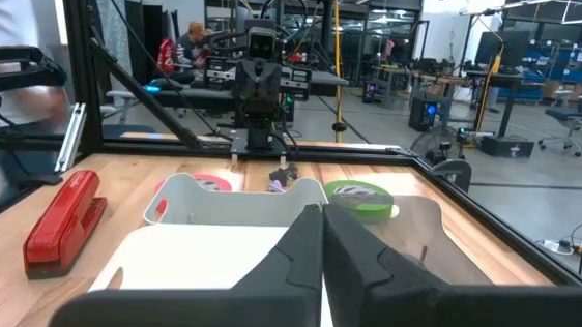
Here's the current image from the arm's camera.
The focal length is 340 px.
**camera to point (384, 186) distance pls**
Point (384, 186) sits 66.4 centimeters from the camera.

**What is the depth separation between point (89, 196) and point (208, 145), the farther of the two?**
Point (208, 145) sits deeper in the scene than point (89, 196), by 32.2 centimeters.

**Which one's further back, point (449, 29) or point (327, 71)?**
Comparing how far point (449, 29) and point (327, 71) are from the camera, the farther is point (449, 29).

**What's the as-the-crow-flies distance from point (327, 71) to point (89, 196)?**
The vector from point (327, 71) to point (89, 196) has a length of 132.2 centimeters.

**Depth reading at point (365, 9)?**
The camera is separated from point (365, 9) by 524.4 centimeters.

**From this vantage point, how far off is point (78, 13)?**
Judging by eye, point (78, 13) is 62.5 centimeters from the camera.

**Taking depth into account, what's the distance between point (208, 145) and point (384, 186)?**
The distance from point (208, 145) to point (384, 186) is 39.5 centimeters.

